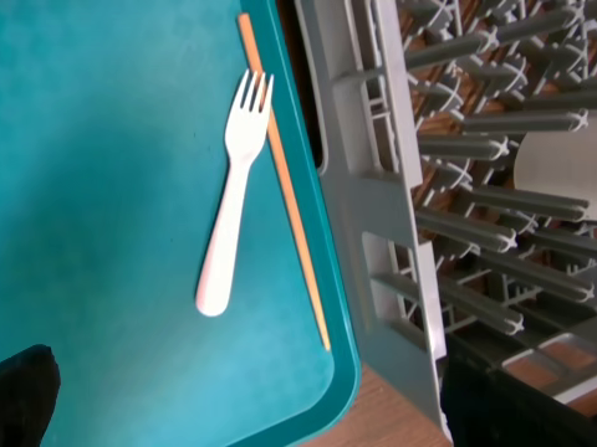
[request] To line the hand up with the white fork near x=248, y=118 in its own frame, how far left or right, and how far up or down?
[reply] left: 0.2 cm, up: 2.0 cm
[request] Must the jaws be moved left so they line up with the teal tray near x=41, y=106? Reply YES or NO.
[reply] YES
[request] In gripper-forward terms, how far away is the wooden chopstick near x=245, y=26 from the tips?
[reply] 20.0 cm
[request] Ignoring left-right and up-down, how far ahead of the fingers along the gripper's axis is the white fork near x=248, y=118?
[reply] 18.6 cm
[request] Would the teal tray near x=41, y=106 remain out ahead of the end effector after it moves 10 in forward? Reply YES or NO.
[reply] NO
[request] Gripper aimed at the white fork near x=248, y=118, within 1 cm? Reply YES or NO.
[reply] NO
